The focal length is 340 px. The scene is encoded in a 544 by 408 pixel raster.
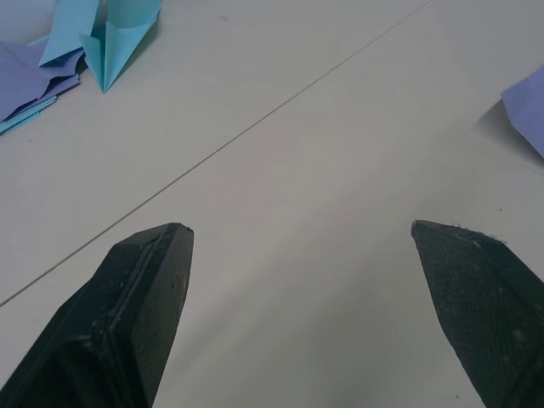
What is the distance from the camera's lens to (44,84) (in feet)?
1.145

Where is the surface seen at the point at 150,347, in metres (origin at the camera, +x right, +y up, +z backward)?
(-0.024, -0.028, -0.065)

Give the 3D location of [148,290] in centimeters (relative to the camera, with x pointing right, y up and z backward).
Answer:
(-2.3, -1.6, -6.3)

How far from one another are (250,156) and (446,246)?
199 millimetres

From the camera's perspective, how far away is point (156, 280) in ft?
0.221

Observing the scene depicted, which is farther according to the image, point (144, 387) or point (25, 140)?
point (25, 140)

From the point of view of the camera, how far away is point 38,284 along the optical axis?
220 millimetres

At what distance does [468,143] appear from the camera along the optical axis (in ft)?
0.770

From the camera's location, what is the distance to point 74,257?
0.227 meters

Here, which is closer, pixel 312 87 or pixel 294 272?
pixel 294 272

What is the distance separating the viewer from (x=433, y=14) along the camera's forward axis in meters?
0.348

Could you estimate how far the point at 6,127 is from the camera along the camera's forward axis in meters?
0.345

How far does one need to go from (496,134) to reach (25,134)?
0.434m

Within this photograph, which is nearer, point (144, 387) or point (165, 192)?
point (144, 387)

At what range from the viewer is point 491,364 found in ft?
0.217

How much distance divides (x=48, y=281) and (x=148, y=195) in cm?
8.6

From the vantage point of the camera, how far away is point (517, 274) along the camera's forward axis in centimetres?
6.3

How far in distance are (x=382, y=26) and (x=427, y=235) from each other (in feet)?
1.073

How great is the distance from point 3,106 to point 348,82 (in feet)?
1.134

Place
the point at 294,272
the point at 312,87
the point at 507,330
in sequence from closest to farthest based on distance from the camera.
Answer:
the point at 507,330
the point at 294,272
the point at 312,87

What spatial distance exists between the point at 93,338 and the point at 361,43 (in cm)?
35.3

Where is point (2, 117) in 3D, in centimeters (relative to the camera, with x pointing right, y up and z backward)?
(-27.2, 8.6, -33.3)

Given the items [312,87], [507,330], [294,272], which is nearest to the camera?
[507,330]
